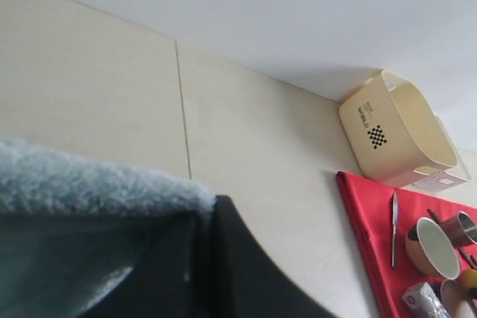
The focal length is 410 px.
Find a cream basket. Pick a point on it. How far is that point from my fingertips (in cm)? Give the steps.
Where the fingertips would meet: at (205, 226), depth ≈ 12.0 cm
Cream basket: at (390, 129), depth ≈ 91.1 cm
Ahead = object depth − fingertip depth = 91.1 − 12.0 = 79.1 cm
Right of the fingertips ≈ 40.1 cm
Down from the fingertips ≈ -0.3 cm
Straight-line distance = √(ahead² + right² + down²) = √(79.1² + 40.1² + (-0.3)²) = 88.7 cm
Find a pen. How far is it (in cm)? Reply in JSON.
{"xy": [395, 226], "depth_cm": 90.6}
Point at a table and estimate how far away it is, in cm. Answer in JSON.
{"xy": [65, 59], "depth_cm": 64.1}
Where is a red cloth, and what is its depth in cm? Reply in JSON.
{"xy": [364, 243], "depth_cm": 81.3}
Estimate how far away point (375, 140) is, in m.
0.938
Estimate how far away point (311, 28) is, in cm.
84.3
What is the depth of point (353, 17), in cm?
83.0
